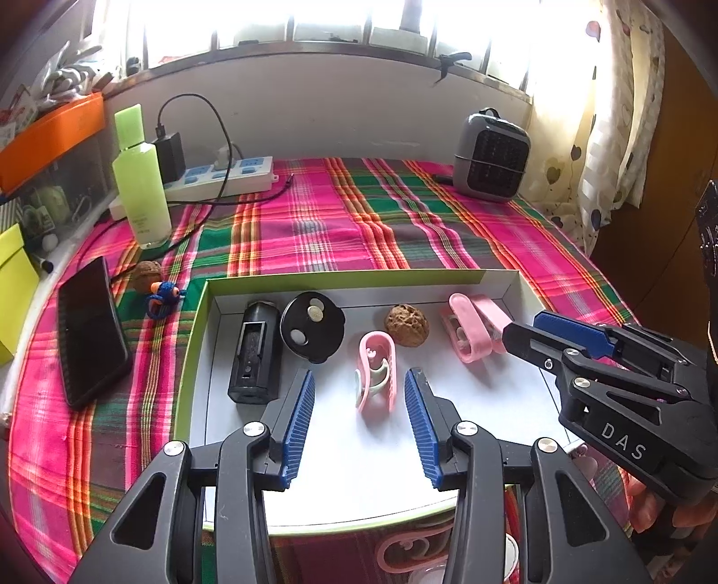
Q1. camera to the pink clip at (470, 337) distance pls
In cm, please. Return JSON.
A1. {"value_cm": 16.8}

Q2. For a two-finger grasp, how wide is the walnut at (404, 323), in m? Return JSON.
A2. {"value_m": 0.025}

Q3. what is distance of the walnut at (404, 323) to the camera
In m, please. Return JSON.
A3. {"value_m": 0.169}

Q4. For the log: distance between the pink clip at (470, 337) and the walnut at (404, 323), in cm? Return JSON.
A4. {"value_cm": 4.4}

